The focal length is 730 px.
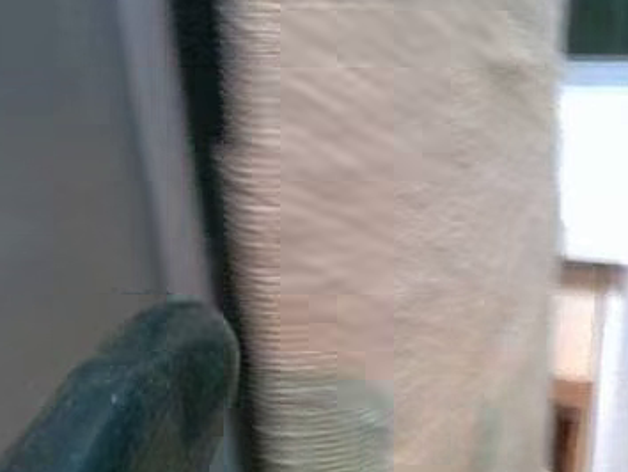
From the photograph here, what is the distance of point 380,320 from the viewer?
0.471 ft

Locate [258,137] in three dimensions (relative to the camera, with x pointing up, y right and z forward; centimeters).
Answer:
(1.4, -0.8, 11.0)

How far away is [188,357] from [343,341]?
52 mm

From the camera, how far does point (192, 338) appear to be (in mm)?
90

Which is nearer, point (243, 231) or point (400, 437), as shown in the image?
point (243, 231)

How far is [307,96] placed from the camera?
0.118 meters

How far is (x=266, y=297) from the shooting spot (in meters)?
0.116

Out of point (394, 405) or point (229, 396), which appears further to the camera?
point (394, 405)

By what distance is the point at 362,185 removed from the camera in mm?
134

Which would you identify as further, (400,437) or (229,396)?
(400,437)

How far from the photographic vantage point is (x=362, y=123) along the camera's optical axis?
13.2cm

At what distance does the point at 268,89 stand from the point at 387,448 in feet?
0.268

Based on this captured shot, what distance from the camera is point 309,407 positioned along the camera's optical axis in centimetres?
12.7

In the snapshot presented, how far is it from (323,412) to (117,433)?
6.9 cm

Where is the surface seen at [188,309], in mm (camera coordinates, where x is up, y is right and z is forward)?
(-10, -16, 96)

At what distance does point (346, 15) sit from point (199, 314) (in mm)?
59

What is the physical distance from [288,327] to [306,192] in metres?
0.022

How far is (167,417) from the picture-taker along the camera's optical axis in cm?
7.5

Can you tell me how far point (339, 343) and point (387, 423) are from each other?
0.029m

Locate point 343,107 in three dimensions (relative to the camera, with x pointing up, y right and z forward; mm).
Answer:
(22, 5, 127)

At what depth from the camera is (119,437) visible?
66 mm
